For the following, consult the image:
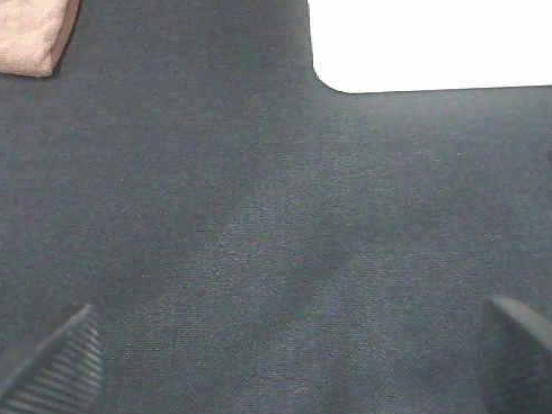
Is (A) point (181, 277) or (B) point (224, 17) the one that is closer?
(A) point (181, 277)

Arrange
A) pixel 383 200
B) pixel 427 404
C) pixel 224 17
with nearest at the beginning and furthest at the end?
1. pixel 427 404
2. pixel 383 200
3. pixel 224 17

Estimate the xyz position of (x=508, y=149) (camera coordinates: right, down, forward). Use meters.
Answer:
(0.171, -0.043, 0.413)

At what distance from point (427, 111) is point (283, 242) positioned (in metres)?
0.159

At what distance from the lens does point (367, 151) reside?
0.415 meters

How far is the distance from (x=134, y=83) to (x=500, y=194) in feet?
0.956

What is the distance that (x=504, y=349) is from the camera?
104 mm

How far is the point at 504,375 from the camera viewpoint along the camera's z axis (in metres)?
0.105

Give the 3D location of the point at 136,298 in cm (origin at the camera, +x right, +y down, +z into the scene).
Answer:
(-8.7, 5.8, 35.8)

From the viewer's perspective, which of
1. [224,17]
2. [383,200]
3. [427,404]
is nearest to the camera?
[427,404]

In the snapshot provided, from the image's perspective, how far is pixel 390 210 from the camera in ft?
1.273

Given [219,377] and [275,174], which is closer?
[219,377]

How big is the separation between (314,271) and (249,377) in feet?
0.256

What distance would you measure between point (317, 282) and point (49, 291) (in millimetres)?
169

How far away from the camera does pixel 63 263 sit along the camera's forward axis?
37.2 cm

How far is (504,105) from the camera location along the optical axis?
0.435 metres

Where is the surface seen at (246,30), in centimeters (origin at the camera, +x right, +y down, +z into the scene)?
(-2.6, -15.2, 48.4)

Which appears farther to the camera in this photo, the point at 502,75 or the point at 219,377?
the point at 502,75

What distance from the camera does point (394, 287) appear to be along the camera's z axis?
0.359 metres

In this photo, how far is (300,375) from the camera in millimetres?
332

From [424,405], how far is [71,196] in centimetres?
26.8

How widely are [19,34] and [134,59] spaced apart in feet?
0.305

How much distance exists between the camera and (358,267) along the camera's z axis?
14.43 inches
